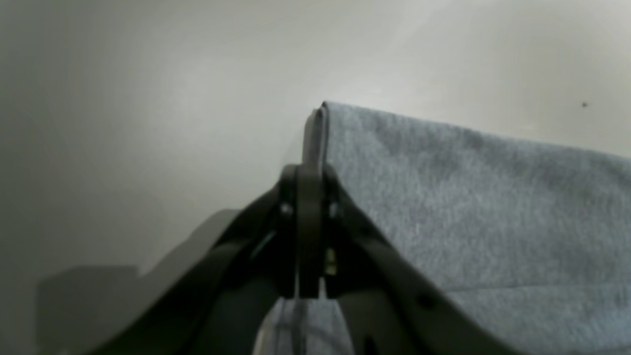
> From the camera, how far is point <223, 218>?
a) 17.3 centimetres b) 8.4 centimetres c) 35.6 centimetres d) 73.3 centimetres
a)
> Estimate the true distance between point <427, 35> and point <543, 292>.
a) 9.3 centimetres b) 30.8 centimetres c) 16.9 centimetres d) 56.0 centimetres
c)
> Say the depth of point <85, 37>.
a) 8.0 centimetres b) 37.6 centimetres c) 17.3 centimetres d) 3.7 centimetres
c)
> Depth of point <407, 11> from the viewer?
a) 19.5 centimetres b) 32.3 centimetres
a)
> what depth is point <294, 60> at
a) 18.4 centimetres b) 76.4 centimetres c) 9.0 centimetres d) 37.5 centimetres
a)
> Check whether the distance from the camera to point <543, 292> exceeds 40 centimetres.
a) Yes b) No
b)
